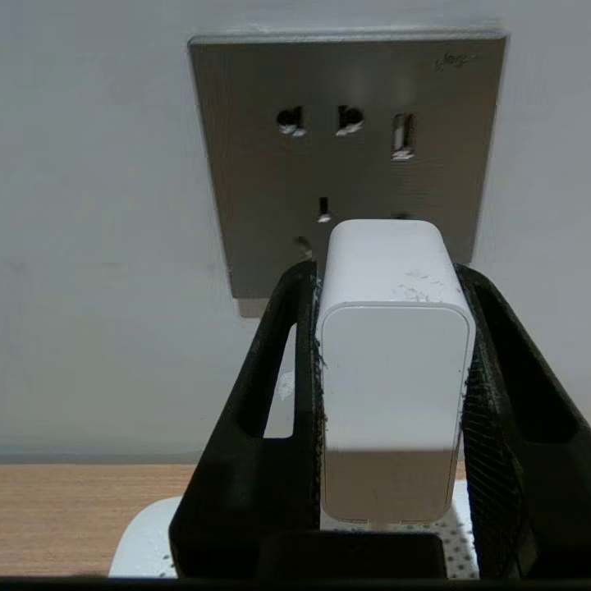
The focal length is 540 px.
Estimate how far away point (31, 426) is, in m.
0.265
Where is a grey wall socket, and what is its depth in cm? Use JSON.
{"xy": [345, 157], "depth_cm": 17.6}
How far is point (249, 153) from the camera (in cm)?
17.5
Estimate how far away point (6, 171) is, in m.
0.187
